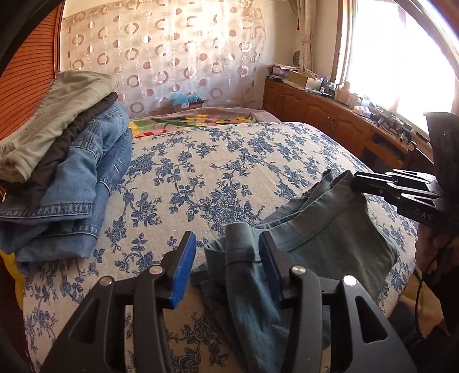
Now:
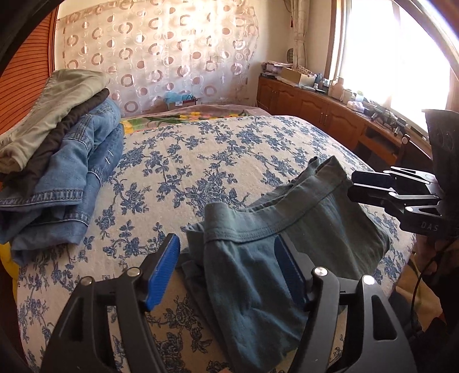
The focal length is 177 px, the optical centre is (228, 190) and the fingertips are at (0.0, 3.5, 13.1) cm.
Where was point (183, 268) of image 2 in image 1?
[201, 286]
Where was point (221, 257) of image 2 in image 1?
[242, 278]
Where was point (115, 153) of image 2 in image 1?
[124, 160]
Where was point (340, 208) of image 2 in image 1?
[354, 224]
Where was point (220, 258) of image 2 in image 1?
[241, 279]
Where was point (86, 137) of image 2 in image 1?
[94, 146]
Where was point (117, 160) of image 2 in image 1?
[126, 167]
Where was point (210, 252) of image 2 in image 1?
[232, 272]
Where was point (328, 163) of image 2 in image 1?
[344, 178]
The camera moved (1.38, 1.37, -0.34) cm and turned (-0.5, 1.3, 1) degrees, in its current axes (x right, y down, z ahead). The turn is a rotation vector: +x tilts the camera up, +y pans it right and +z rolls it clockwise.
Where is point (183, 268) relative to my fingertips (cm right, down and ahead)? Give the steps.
Same point in image 1: (201, 286)
Lens distortion: too large to triangulate
Depth by eye: about 13.2 cm
Right of the camera: about -3.7 cm
Down from the camera: about 6.4 cm
From the fingertips = (right, down, depth) - fingertips = (-3.7, 6.4, 13.2) - (0.0, 3.5, 13.1) = (-3.7, 2.9, 0.1) cm
Would closing now pinch that exact spot? no
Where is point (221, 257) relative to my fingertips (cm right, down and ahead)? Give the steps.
Same point in image 1: (242, 278)
Lens distortion: too large to triangulate
Depth by eye: about 11.4 cm
Right of the camera: about -0.4 cm
Down from the camera: about 4.5 cm
From the fingertips = (right, down, depth) - fingertips = (-0.4, 4.5, 11.4) - (0.0, 3.5, 13.1) = (-0.4, 1.0, -1.7) cm
Would closing now pinch that exact spot? yes
